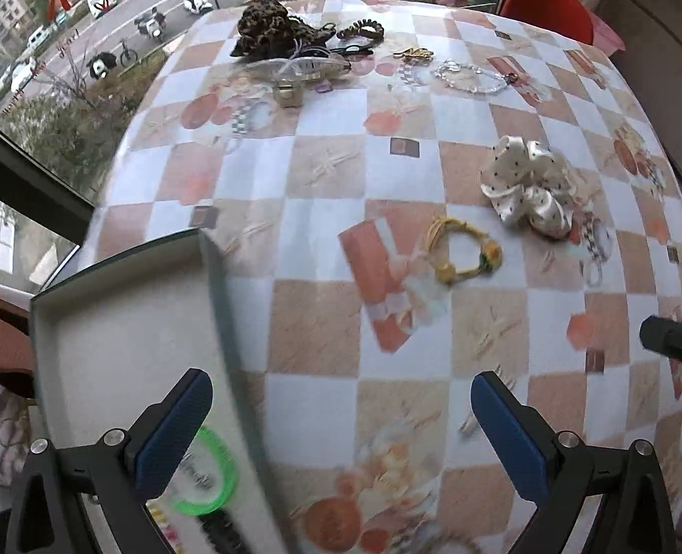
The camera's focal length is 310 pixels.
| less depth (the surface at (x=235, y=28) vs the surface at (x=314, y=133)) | The surface at (x=314, y=133) |
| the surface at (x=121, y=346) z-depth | 20.4 cm |
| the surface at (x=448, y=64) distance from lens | 28.0 cm |
